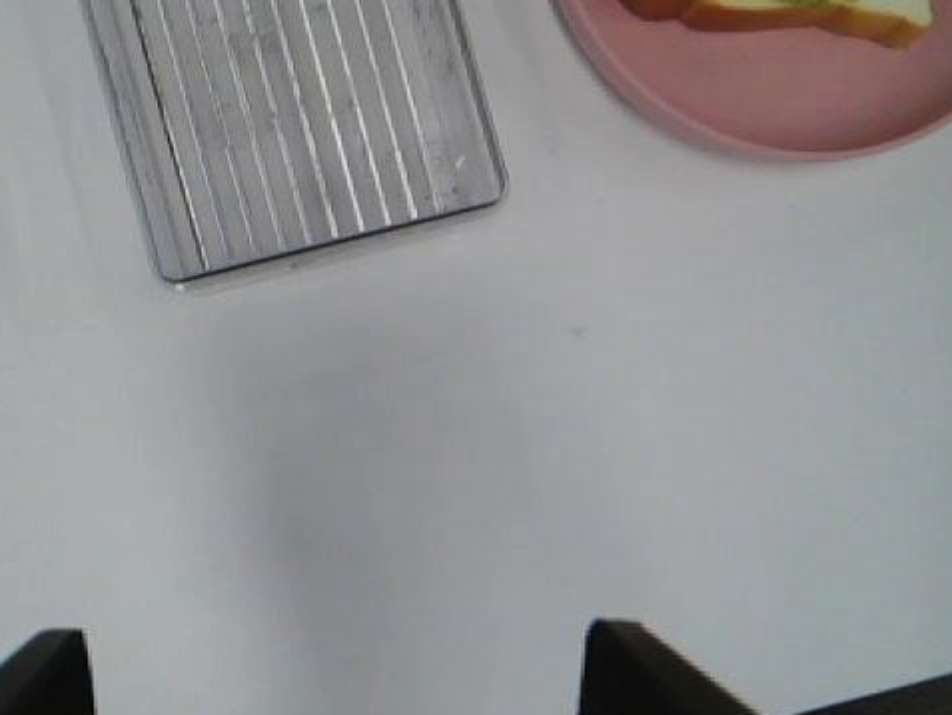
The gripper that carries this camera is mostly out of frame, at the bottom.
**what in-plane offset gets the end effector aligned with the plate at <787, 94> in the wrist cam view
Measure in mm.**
right: 193, up: 58

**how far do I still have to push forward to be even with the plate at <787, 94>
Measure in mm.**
332

